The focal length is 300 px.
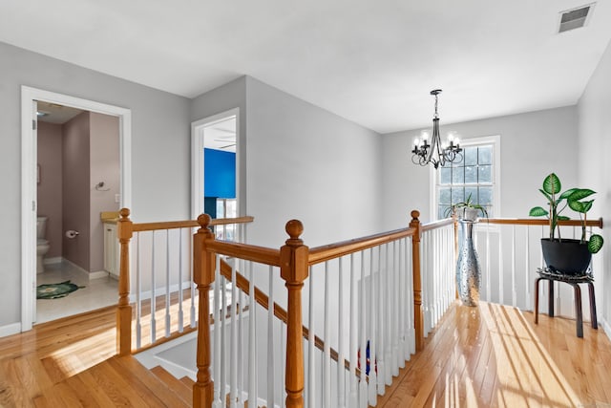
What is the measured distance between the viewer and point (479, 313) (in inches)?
113

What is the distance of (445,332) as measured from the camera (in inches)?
96.5

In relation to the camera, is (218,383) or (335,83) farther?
(335,83)

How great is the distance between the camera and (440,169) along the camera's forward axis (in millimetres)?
5105

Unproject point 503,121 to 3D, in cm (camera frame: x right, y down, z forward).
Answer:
(297, -123, 443)

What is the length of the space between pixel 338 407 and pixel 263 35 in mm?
2511

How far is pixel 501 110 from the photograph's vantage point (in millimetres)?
4156

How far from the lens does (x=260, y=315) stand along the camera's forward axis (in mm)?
3148

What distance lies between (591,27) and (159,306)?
4.46m

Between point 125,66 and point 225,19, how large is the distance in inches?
55.3

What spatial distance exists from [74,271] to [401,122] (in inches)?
220

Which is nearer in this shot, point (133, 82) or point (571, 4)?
point (571, 4)

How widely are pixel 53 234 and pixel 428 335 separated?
234 inches

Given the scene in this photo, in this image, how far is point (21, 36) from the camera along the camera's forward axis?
2379 mm

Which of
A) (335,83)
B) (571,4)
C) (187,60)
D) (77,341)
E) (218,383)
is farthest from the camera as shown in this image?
(335,83)

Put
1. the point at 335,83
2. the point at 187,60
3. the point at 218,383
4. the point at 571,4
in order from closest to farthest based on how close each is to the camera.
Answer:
1. the point at 218,383
2. the point at 571,4
3. the point at 187,60
4. the point at 335,83

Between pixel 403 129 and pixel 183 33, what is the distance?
4.04 metres

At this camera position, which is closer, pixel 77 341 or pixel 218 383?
pixel 218 383

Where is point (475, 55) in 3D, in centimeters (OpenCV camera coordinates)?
(151, -131, 262)

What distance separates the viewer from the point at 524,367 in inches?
76.7

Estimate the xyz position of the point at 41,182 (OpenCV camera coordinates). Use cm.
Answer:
(-443, -35, 495)

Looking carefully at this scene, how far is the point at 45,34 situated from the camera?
2.35 m

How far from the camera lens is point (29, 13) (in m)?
2.10
